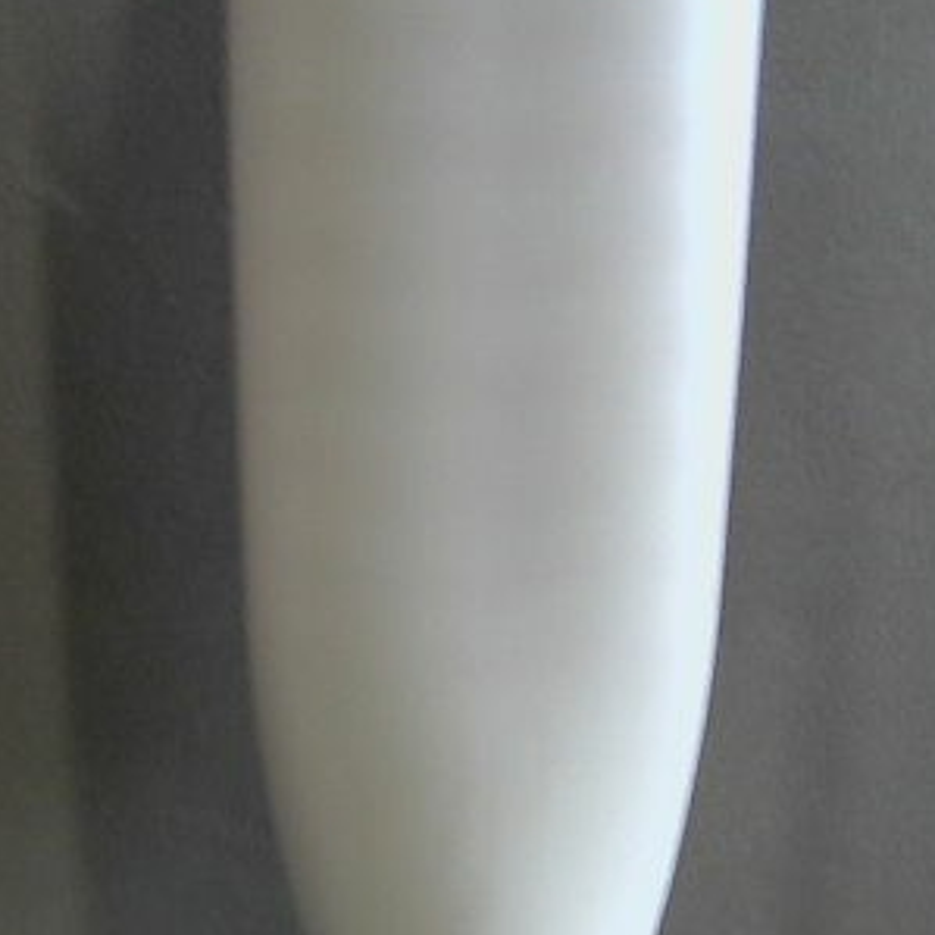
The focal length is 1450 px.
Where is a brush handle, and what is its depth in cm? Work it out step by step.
Location: (495, 4)
Edges: (248, 559), (720, 559)
Apparent size = 720 − 248 = 472 px
Physical size ≈ 4.1 cm
Distance = focal length × physical size ÷ apparent size = 1450 × 4.1 ÷ 472 = 12.6 cm
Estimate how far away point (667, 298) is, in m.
0.121
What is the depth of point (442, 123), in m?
0.117
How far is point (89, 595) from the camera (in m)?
0.190
